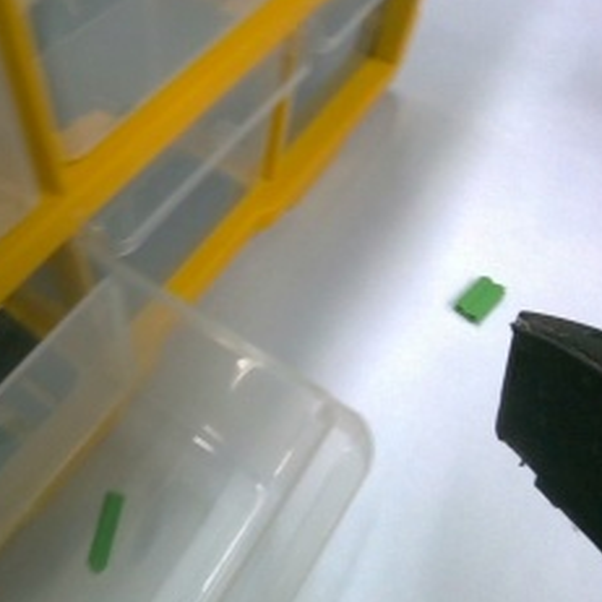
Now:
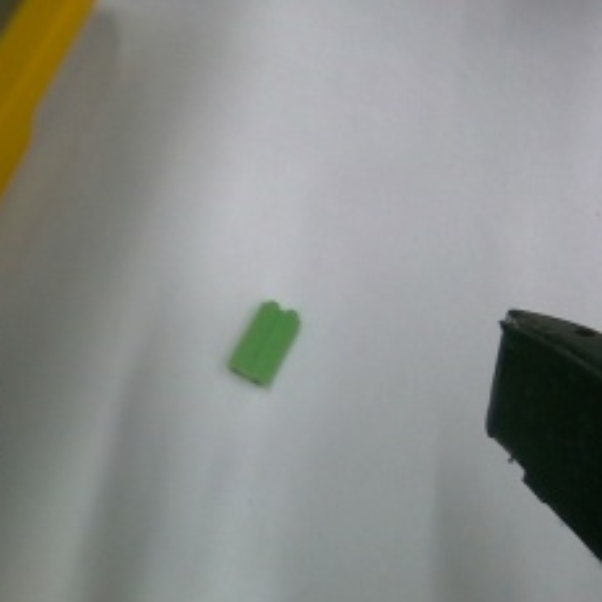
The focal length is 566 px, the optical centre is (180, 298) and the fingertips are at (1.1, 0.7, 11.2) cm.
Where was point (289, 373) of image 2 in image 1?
[493, 320]
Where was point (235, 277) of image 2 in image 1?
[463, 260]
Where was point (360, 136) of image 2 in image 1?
[557, 200]
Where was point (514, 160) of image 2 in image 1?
out of view
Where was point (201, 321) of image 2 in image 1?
[437, 279]
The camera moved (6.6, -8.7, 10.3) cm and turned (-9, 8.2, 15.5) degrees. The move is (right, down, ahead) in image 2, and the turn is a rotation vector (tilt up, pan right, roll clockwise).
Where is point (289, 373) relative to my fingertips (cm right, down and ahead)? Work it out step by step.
In image 1: (493, 320)
Lens distortion: small
With the camera's turn undone = (493, 320) rotated by (9, -8.2, -15.5) degrees = (383, 163)
Shift in y = 163 - 373 = -210 px
Pixels from centre = 163 - 298 = -135 px
Depth = (focal length * move down - pixels from centre * move ahead) / shift = (566 * (-8.7) - (-135) * 10.3) / (-210) = (-4924.2 - (-1390.5)) / (-210) = -3533.7 / (-210) = 16.8 cm
Right of the camera = (x - centre x) * depth / focal length = (289 - 180) * 16.8 / 566 = 3.2 cm
Down from the camera = (y - centre y) * depth / focal length = (373 - 298) * 16.8 / 566 = 2.2 cm
From the fingertips = (right, down, depth) - fingertips = (3.2, 2.2, 16.8) - (1.1, 0.7, 11.2) = (2.1, 1.5, 5.6) cm
Would closing now pinch that exact spot? no
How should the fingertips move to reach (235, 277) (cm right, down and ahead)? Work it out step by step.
In image 1: (463, 260)
Lens distortion: small
With the camera's turn undone = (463, 260) rotated by (9, -8.2, -15.5) degrees = (345, 112)
Shift in y = 112 - 277 = -165 px
Pixels from centre = 112 - 298 = -186 px
Depth = (focal length * move down - pixels from centre * move ahead) / shift = (566 * (-8.7) - (-186) * 10.3) / (-165) = (-4924.2 - (-1915.8)) / (-165) = -3008.4 / (-165) = 18.2 cm
Right of the camera = (x - centre x) * depth / focal length = (235 - 180) * 18.2 / 566 = 1.8 cm
Down from the camera = (y - centre y) * depth / focal length = (277 - 298) * 18.2 / 566 = -0.7 cm
From the fingertips = (right, down, depth) - fingertips = (1.8, -0.7, 18.2) - (1.1, 0.7, 11.2) = (0.7, -1.4, 7.0) cm
Would closing now pinch that exact spot? no
